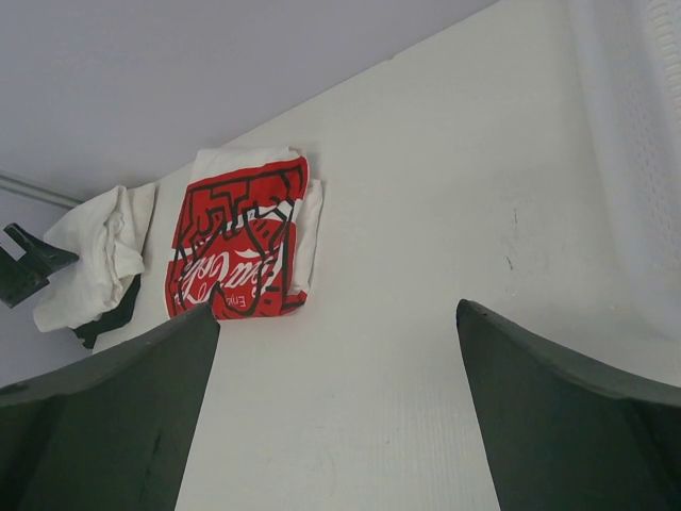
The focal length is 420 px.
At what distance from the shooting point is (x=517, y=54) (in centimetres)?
40.3

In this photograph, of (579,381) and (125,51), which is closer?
(579,381)

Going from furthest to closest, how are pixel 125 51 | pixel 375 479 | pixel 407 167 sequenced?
1. pixel 125 51
2. pixel 407 167
3. pixel 375 479

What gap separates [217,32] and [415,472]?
509 millimetres

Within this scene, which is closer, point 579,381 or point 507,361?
point 579,381

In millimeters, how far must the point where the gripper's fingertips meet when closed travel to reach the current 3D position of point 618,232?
179

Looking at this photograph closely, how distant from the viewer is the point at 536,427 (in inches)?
3.57

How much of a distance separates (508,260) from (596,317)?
0.082 m

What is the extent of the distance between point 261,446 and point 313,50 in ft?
1.562

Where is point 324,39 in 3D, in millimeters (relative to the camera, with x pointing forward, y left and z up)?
(485, 21, 260)

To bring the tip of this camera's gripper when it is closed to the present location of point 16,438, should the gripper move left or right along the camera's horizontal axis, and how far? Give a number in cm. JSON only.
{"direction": "left", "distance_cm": 4.4}

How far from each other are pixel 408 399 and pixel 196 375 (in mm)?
297

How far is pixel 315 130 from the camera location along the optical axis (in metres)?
0.562

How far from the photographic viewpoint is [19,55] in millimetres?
517

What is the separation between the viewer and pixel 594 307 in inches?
12.31

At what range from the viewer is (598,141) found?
0.813ft

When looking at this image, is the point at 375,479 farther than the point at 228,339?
No

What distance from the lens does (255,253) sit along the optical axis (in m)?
0.514

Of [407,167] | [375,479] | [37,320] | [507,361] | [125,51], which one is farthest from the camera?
[37,320]

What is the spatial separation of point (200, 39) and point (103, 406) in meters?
0.515

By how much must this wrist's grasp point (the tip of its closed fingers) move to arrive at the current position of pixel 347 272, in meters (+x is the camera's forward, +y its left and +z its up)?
(0.320, -0.008, 0.005)

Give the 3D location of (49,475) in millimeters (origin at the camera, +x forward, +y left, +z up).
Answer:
(64, 46, -34)

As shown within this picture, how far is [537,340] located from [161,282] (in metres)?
0.712

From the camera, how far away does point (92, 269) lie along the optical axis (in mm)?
711

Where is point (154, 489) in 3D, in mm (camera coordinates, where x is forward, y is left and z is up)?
(99, 45, -55)

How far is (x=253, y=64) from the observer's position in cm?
52.3

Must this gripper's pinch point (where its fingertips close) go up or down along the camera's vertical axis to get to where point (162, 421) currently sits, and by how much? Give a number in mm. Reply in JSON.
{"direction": "down", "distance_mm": 22}
